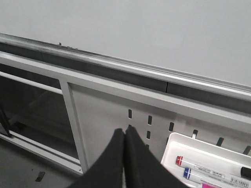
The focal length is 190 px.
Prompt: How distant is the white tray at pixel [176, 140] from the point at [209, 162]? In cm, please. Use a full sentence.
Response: The direct distance between the point at [209, 162] and the white tray at pixel [176, 140] works out to 6.2 cm.

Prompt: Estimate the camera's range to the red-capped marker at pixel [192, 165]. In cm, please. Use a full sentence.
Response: Seen from the camera, the red-capped marker at pixel [192, 165] lies at a depth of 31.9 cm.

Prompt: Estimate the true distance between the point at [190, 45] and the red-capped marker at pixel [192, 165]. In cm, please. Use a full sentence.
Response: The vector from the point at [190, 45] to the red-capped marker at pixel [192, 165] has a length of 19.7 cm.

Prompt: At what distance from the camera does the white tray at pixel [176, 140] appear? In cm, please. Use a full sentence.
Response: From the look of it, the white tray at pixel [176, 140] is 35.1 cm from the camera.

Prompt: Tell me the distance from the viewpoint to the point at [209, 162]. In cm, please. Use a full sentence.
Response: The image puts the point at [209, 162] at a depth of 32.6 cm.

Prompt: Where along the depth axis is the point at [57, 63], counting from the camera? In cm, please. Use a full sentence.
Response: The camera depth at the point at [57, 63] is 36.9 cm.

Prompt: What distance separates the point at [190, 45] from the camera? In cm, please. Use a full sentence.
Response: The distance between the lens and the point at [190, 45] is 24.4 cm.

